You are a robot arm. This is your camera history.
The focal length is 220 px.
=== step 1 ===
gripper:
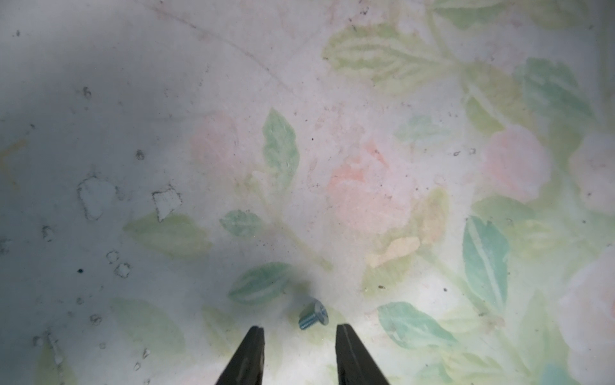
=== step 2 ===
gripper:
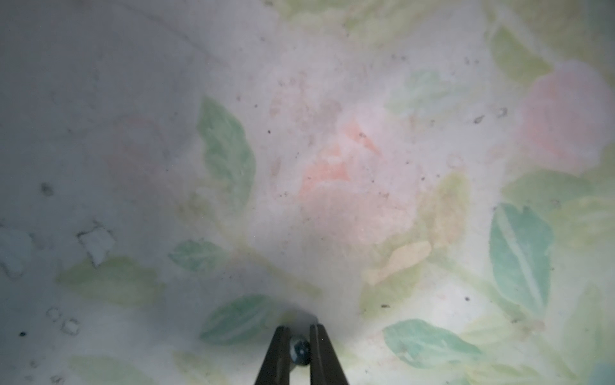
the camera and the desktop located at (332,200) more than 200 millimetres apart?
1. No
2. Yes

1. No

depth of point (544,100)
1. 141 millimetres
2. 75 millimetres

2. 75 millimetres

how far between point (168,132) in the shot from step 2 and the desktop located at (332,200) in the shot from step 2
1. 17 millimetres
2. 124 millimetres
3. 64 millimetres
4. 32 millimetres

3. 64 millimetres

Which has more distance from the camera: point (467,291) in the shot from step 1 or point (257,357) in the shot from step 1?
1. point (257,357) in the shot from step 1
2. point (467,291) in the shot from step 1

2. point (467,291) in the shot from step 1

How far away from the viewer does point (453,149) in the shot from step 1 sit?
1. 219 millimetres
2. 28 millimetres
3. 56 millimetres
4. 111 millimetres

4. 111 millimetres

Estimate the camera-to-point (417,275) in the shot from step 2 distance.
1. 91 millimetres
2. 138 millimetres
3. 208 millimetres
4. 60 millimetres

1. 91 millimetres

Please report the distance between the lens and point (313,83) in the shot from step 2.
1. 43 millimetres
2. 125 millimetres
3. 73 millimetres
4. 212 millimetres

3. 73 millimetres

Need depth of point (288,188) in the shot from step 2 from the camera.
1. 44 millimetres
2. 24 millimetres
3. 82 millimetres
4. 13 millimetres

3. 82 millimetres

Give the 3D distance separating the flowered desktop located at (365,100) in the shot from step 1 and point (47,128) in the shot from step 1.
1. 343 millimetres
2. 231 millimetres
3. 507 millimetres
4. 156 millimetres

4. 156 millimetres

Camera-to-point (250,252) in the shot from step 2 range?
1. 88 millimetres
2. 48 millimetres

1. 88 millimetres

